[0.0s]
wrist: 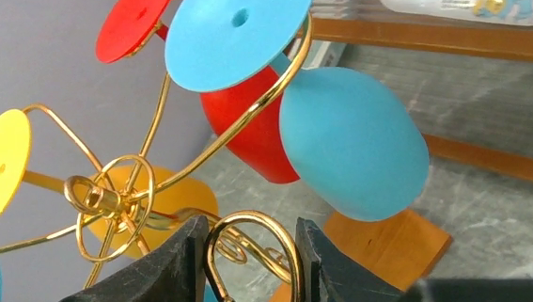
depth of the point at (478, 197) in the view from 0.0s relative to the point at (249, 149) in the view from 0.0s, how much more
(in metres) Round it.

0.11 meters.

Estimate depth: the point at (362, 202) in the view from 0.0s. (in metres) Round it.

0.24 meters.

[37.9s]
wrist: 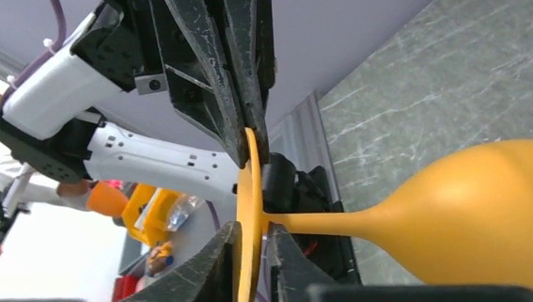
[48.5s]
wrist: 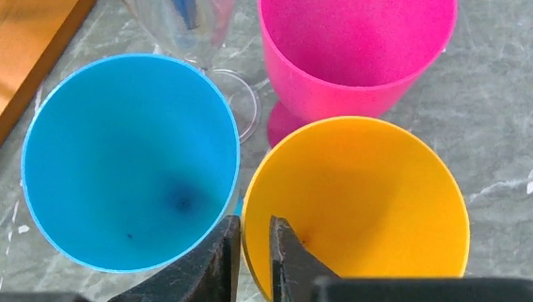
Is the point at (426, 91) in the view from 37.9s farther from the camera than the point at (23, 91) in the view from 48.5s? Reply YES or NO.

YES.

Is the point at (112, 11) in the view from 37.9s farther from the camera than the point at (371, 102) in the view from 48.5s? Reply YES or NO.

YES.

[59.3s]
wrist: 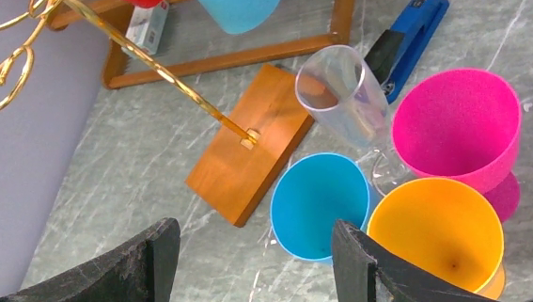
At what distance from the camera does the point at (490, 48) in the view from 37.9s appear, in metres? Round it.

0.52 meters.

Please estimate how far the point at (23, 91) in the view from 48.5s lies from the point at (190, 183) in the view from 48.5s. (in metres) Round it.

0.17 meters.

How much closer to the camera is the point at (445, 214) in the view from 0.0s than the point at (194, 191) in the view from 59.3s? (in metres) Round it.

0.16 meters.

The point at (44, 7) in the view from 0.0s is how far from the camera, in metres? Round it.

0.47 meters.

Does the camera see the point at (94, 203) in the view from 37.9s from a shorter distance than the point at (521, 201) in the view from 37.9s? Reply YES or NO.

NO.

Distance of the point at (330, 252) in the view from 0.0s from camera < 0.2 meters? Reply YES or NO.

YES.

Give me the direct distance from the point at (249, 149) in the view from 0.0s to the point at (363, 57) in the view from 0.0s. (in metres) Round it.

0.32 meters.

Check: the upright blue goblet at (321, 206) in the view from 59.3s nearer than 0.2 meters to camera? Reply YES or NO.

NO.

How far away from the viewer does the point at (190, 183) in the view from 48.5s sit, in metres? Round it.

0.26 meters.

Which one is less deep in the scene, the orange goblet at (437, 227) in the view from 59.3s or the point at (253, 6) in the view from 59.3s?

The orange goblet at (437, 227) in the view from 59.3s.

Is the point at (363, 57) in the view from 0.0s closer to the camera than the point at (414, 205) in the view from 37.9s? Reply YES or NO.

NO.

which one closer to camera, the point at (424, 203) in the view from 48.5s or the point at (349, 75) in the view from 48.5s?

The point at (424, 203) in the view from 48.5s.

